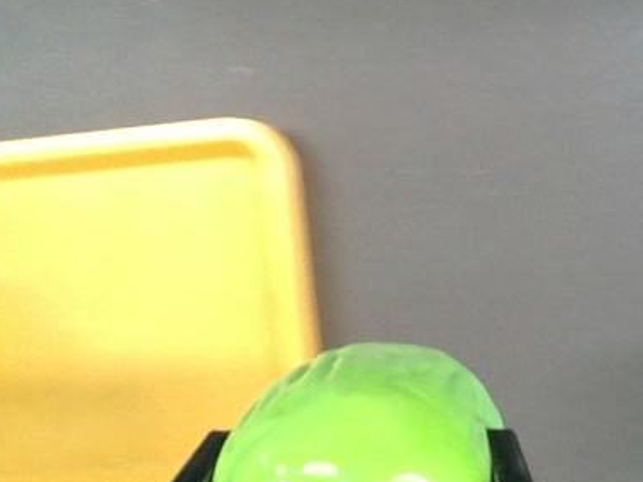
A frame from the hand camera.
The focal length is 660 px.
**what is distance of the point at [77, 326] to the camera
Tell me briefly.**
From the viewpoint of this photo, the point at [77, 326] is 0.483 m away.

**What depth does the camera see the point at [187, 85] at? Tell me briefly.**
The camera sees the point at [187, 85] at a depth of 0.455 m.

**How far is the point at [77, 326] located from the point at [572, 5]? Tell me briefly.**
The Euclidean distance from the point at [77, 326] to the point at [572, 5] measures 0.403 m.

**Tell me how far it is between the point at [104, 326] and the point at [187, 85]. Tell me briefly.**
The distance from the point at [104, 326] to the point at [187, 85] is 0.179 m.

